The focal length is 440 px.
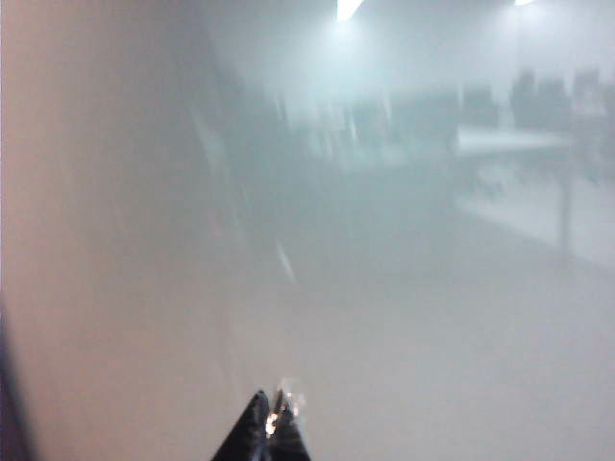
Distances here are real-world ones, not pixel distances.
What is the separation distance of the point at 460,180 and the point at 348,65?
0.120 m

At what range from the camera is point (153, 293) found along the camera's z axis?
1.211 feet

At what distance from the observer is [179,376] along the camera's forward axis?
1.256 feet

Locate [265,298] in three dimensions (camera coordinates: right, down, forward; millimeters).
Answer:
(-40, 58, 365)

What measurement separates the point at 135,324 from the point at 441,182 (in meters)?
0.276

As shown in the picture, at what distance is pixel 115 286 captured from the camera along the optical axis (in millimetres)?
363

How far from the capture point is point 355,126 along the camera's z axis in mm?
331

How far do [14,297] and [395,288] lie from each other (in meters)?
0.307

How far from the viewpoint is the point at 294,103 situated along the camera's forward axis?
1.087ft

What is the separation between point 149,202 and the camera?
0.353 meters

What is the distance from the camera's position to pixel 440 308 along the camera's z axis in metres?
0.353

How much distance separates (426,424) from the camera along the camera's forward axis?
1.247 feet

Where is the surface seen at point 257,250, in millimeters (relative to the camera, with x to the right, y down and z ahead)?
(-46, 17, 359)

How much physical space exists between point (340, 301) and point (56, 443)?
276 mm

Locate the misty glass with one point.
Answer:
(384, 288)
